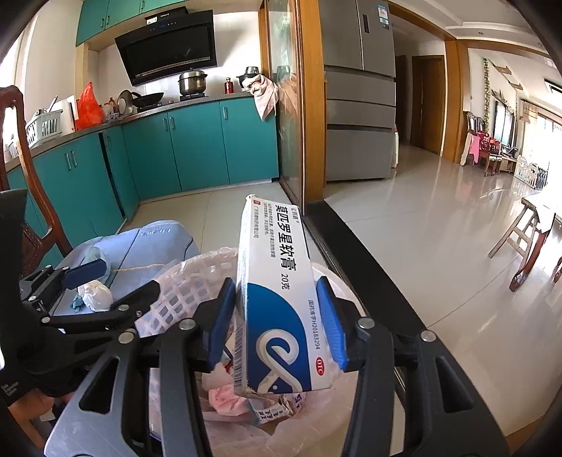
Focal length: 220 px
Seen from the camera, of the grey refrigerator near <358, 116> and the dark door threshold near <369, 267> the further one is the grey refrigerator.
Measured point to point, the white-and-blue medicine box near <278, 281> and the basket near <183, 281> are 21.0 cm apart.
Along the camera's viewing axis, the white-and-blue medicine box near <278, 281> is 12.1 cm out.
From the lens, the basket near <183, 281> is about 27.7 cm away.
